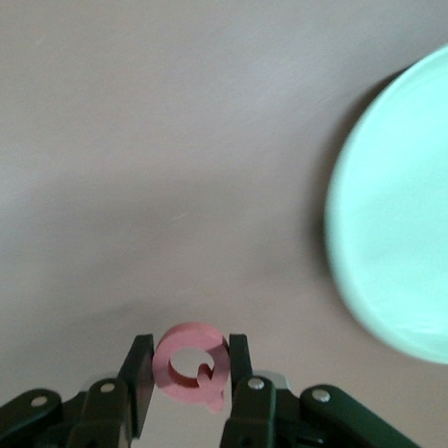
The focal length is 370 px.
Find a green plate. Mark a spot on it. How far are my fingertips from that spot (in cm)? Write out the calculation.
Where the fingertips would meet: pixel (190, 354), depth ≈ 16.4 cm
Green plate: pixel (422, 207), depth ≈ 23.7 cm
Forward = object depth − fingertip depth = 23.7 − 16.4 = 7.3 cm
Right of the fingertips ≈ 14.4 cm
Down from the fingertips ≈ -6.7 cm
Distance = √(forward² + right² + down²) = √(7.3² + 14.4² + (-6.7)²) = 17.5 cm
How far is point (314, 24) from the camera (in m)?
0.217
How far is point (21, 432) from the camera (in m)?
0.097
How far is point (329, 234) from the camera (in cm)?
22.0
